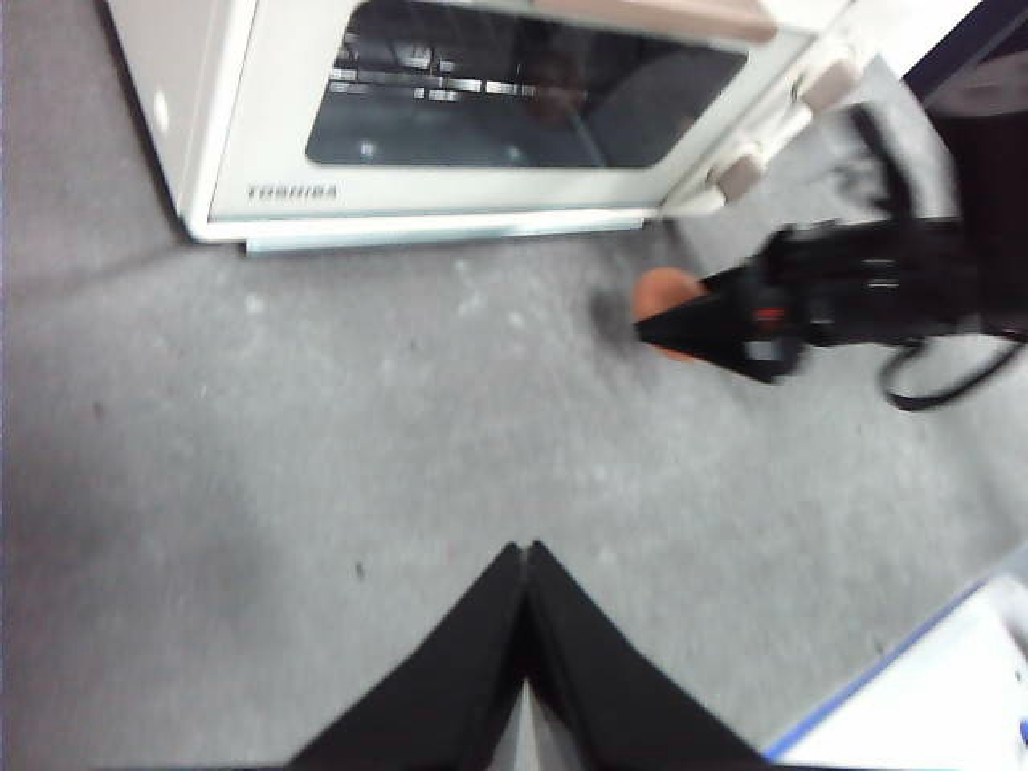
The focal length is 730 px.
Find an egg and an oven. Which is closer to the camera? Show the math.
Egg: pixel (662, 296), depth ~ 45.0 cm
Oven: pixel (291, 161), depth ~ 31.0 cm
Compare the depths: 31.0 < 45.0
Closer to the camera: oven
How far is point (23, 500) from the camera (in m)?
0.271
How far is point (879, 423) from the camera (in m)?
0.566
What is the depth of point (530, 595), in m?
0.102
